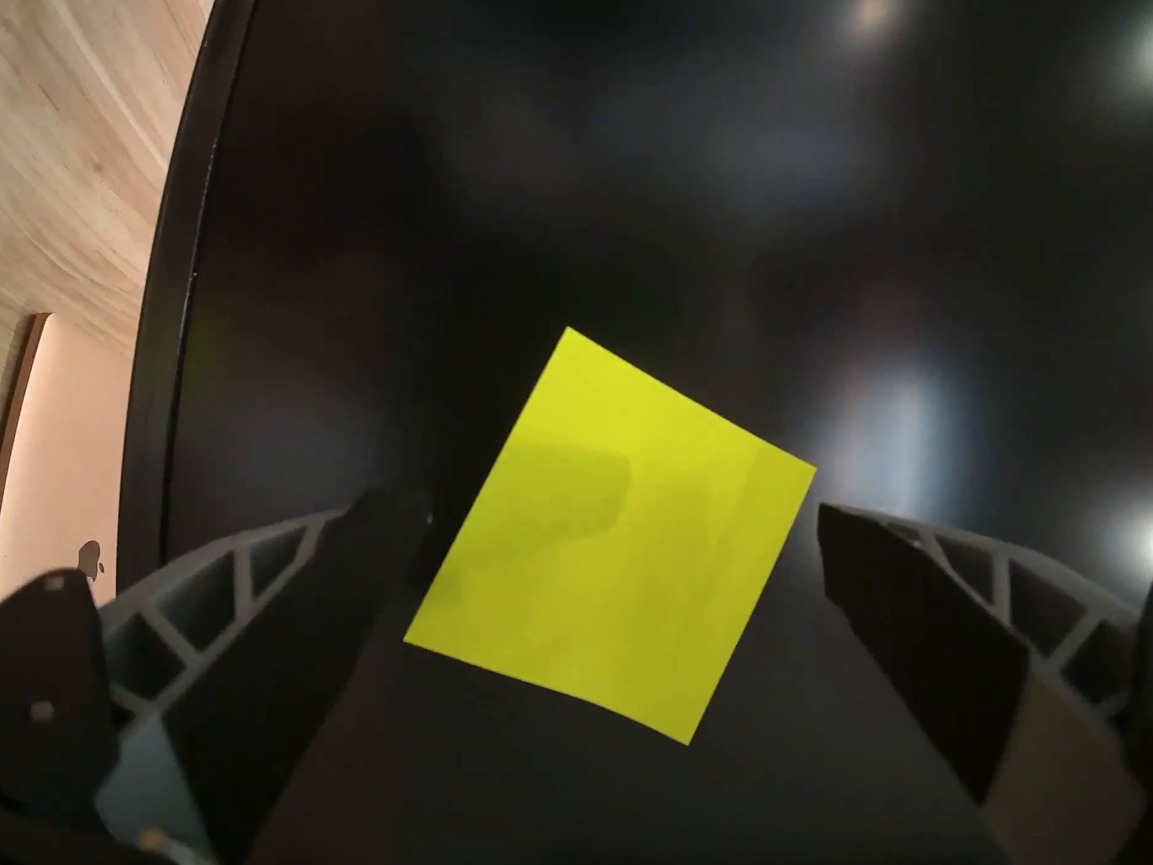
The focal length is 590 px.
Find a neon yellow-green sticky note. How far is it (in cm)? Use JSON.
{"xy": [612, 534], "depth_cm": 14.5}
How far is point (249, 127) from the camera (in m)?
0.152
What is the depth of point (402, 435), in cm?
14.4
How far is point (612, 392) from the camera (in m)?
0.150
